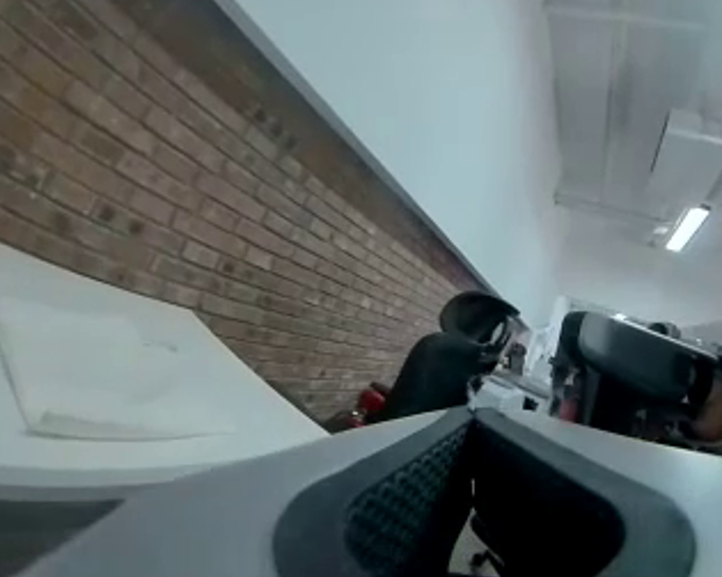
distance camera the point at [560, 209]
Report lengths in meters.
It's 3.680 m away.
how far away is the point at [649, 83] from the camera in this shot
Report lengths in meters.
I'd say 1.743 m.
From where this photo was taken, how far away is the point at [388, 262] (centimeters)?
164.2 cm or so.
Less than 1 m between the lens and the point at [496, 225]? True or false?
false
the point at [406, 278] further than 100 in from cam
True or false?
false
